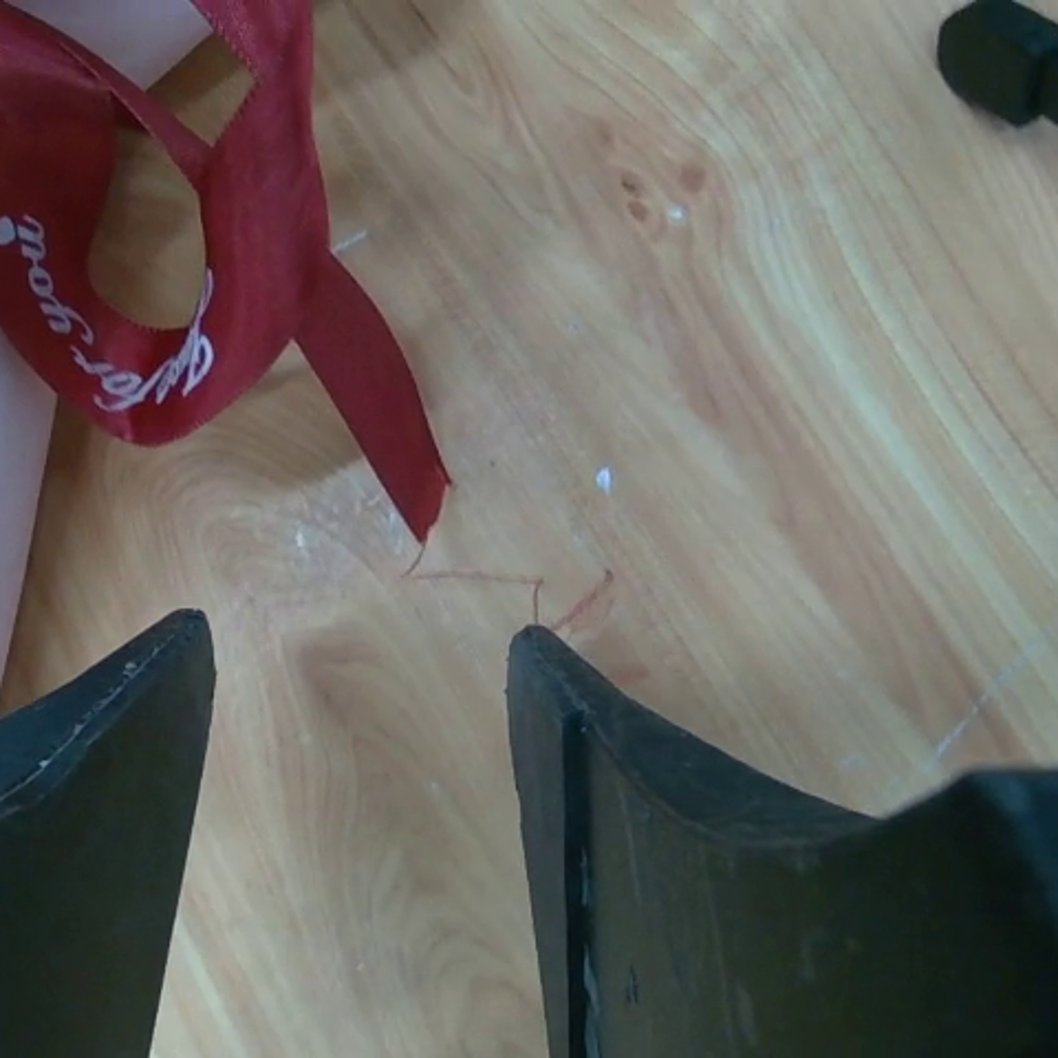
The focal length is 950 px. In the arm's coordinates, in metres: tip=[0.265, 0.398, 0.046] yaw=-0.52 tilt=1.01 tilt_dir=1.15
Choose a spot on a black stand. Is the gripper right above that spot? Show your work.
Black stand: pixel (1010, 71)
Where the gripper would land: (387, 638)
Offset right in the image ≈ 0.107 m
Offset up in the image ≈ 0.091 m
Image right, in the arm's axes = (cos(yaw), sin(yaw)) = (cos(-0.52), sin(-0.52)) = (0.868, -0.497)
Image up, in the arm's axes = (-sin(yaw), cos(yaw)) = (0.497, 0.868)
Move = offset right * image right + offset up * image up = 0.107 * (0.868, -0.497) + 0.091 * (0.497, 0.868) = (0.138, 0.026) m
Target = tip + move = (0.265, 0.398) + (0.138, 0.026) = (0.403, 0.424) m
Length of the move = sqrt(0.138^2 + 0.026^2) = 0.140 m
Lined up (within 0.02 m)? 0.140 >= 0.02, so no
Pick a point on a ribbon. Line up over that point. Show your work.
Ribbon: pixel (23, 100)
Where the gripper would land: (387, 638)
Offset right in the image ≈ -0.039 m
Offset up in the image ≈ 0.074 m
Image right, in the arm's axes = (cos(yaw), sin(yaw)) = (cos(-0.52), sin(-0.52)) = (0.868, -0.497)
Image up, in the arm's axes = (-sin(yaw), cos(yaw)) = (0.497, 0.868)
Move = offset right * image right + offset up * image up = -0.039 * (0.868, -0.497) + 0.074 * (0.497, 0.868) = (0.003, 0.084) m
Target = tip + move = (0.265, 0.398) + (0.003, 0.084) = (0.268, 0.482) m
Length of the move = sqrt(0.003^2 + 0.084^2) = 0.084 m
Lined up before the move (within 0.02 m)? 0.084 >= 0.02, so no
